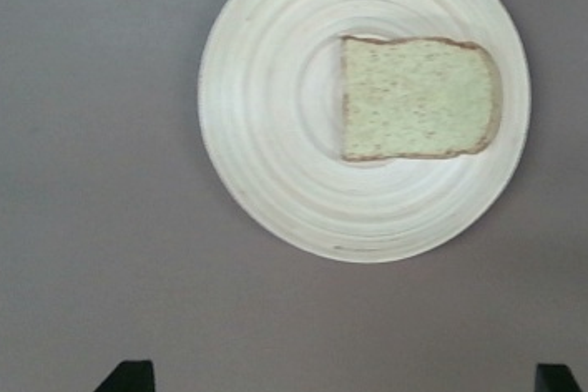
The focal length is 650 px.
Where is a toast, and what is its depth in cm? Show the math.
Position in the image: (417, 100)
Edges: (343, 98), (502, 98)
Apparent span = 502 - 343 = 159 px
Real span ≈ 14.3 cm
Distance from the camera = focal length × real span / apparent span = 650 × 14.3 / 159 = 58.5 cm
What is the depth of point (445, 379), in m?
0.656
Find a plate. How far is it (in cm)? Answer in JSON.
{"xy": [281, 135], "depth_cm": 60.6}
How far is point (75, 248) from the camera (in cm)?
65.2
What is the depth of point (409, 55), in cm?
58.0
